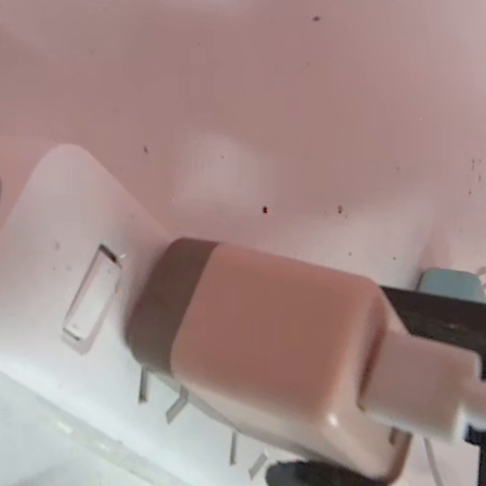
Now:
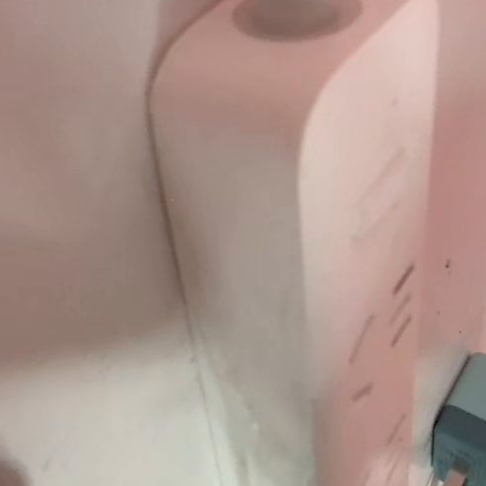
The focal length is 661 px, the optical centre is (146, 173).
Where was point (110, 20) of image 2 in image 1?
out of view
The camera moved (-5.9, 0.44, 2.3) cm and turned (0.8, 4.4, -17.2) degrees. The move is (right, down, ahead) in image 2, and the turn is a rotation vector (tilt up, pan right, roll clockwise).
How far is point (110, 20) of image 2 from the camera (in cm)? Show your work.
In image 1: out of view, so can't triangulate
Estimated depth ≈ 8.4 cm
